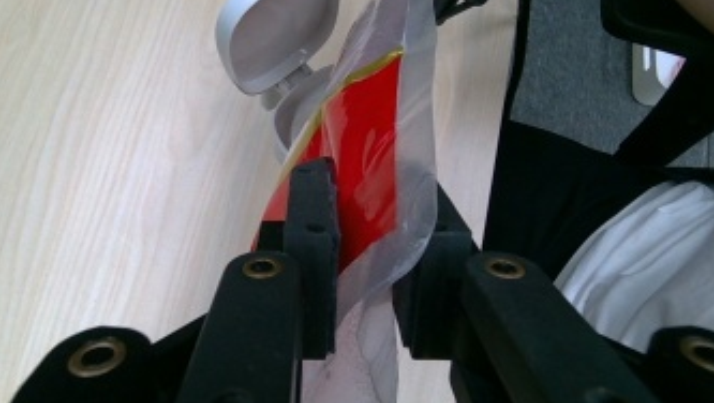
**Question:** I'm trying to figure out if the surface at <466, 91> or the surface at <631, 91> is closer to the camera. Which?
**Answer:** the surface at <466, 91>

**Question:** Of the two, the surface at <509, 303> and the surface at <590, 217>, which one is farther back?
**Answer:** the surface at <590, 217>

**Question:** What's the camera depth reading for the surface at <564, 1>, in metres?
**Answer:** around 1.177 m

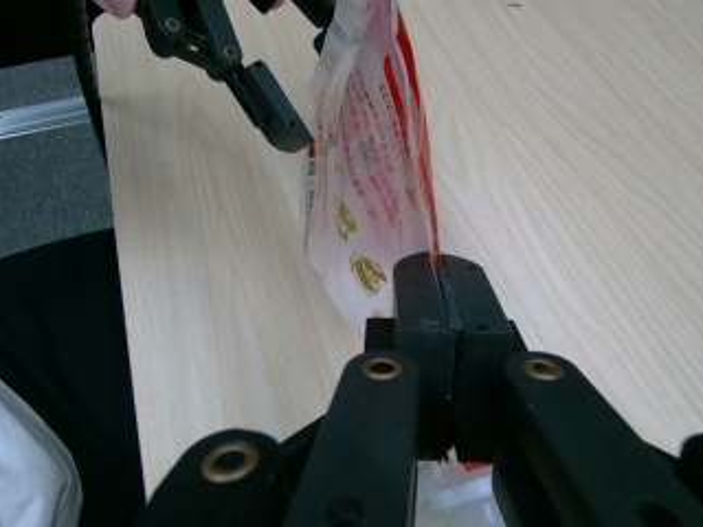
**Question:** I'm trying to figure out if the surface at <99, 154> or the surface at <102, 262> is closer to the camera. Which?
**Answer:** the surface at <102, 262>

**Question:** Of the two, the surface at <187, 196> and the surface at <240, 396>, which one is farther back?
**Answer:** the surface at <187, 196>

**Question:** What's the camera depth reading for the surface at <396, 376>, in metres?
**Answer:** around 0.071 m

